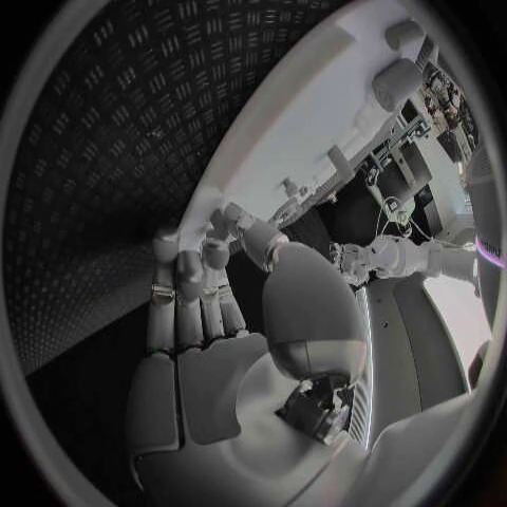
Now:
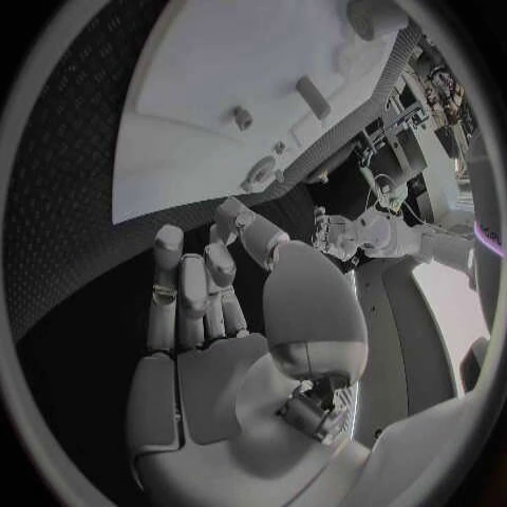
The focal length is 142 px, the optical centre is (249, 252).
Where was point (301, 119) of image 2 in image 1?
[323, 169]
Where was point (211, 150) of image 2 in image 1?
[254, 204]
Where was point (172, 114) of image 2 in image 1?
[241, 191]
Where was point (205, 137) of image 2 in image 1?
[252, 197]
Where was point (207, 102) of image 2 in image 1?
[266, 180]
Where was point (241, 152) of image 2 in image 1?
[273, 201]
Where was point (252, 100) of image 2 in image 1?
[295, 171]
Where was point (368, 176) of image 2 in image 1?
[375, 194]
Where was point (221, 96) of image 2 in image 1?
[276, 174]
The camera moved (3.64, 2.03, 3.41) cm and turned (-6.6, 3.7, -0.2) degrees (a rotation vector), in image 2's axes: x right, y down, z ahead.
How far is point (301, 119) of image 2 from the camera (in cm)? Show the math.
Match in image 1: (323, 169)
Lens distortion: too large to triangulate
Depth by eye: about 17.8 cm
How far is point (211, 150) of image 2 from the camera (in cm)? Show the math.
Match in image 1: (254, 204)
Lens distortion: too large to triangulate
Depth by eye: about 13.9 cm
